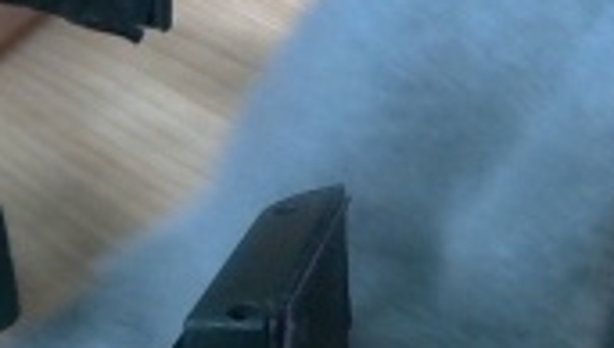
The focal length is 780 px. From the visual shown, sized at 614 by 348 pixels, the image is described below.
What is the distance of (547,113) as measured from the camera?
0.144 metres

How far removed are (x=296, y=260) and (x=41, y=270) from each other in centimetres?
16.4

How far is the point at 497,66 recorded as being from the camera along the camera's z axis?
0.152m

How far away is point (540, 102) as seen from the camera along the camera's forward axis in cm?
14.6

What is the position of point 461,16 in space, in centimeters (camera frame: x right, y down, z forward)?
(3.2, -3.2, 15.8)

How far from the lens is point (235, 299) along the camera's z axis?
76 millimetres

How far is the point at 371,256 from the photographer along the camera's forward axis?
14.2 centimetres

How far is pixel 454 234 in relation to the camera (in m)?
0.141

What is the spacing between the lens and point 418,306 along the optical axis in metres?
0.130

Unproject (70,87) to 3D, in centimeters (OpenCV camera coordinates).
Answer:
(-7.6, -2.8, 27.8)

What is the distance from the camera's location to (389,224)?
0.481ft

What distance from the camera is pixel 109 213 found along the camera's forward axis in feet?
0.770

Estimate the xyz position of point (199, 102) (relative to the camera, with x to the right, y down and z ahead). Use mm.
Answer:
(-31, -22, 250)
